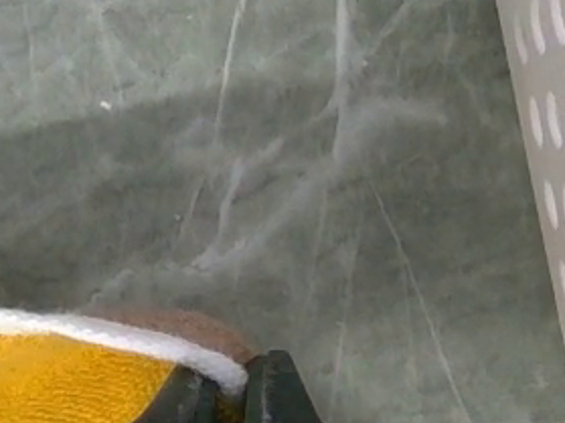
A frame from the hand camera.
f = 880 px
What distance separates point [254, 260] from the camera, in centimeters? 18.4cm
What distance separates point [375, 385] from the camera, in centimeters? 18.4cm
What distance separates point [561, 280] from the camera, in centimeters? 16.0cm
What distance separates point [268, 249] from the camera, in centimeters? 18.3cm
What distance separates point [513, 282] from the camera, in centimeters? 18.1cm
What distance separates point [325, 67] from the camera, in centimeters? 18.0cm
